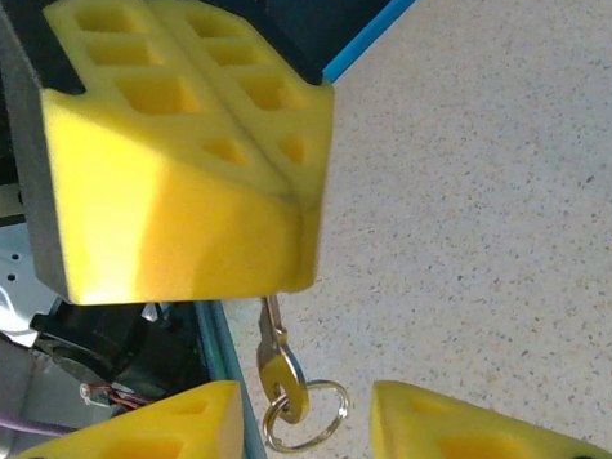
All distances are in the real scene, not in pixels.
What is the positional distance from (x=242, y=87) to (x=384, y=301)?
12.61 inches

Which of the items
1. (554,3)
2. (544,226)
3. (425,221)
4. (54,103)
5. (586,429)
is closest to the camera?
(54,103)

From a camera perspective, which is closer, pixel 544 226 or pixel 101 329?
pixel 544 226

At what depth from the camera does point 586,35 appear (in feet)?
1.33

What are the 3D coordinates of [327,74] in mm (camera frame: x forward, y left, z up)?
(711, -31, 221)

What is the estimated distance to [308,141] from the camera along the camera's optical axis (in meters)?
0.08

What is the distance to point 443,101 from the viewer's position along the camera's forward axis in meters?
0.48

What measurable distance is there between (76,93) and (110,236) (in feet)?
0.07

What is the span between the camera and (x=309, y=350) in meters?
0.41

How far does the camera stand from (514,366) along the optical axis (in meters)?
0.29

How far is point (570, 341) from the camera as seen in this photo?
281 mm

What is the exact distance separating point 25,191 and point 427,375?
29.0 centimetres

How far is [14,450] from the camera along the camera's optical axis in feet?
2.11

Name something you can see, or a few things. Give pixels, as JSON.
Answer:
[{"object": "key", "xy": [272, 355]}]

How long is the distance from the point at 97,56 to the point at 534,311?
0.964 feet

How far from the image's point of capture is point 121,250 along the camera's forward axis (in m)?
0.07

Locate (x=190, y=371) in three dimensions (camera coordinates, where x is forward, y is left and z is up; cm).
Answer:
(47.5, 10.9, -13.4)

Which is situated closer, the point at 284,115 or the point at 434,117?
the point at 284,115
